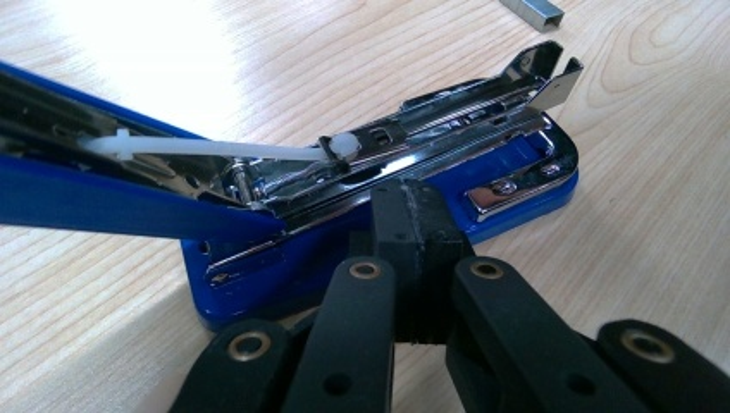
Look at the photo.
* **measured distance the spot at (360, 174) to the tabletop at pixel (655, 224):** 0.11 m
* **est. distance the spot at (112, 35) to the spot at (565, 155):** 0.22 m
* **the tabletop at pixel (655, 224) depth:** 0.13 m
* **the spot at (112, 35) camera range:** 0.19 m
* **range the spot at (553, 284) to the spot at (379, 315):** 0.08 m
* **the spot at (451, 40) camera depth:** 0.19 m
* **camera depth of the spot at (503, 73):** 0.12 m
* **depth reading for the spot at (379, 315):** 0.06 m
